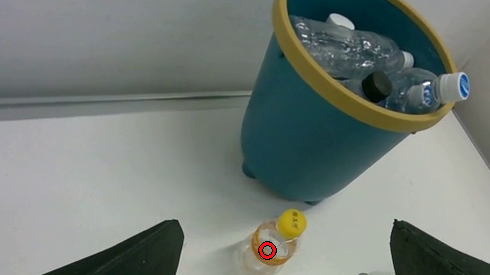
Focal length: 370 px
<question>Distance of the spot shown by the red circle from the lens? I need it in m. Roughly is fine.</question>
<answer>Approximately 0.45 m.</answer>
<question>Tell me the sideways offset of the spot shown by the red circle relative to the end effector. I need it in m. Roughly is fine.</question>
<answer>From here, 0.03 m to the left.</answer>
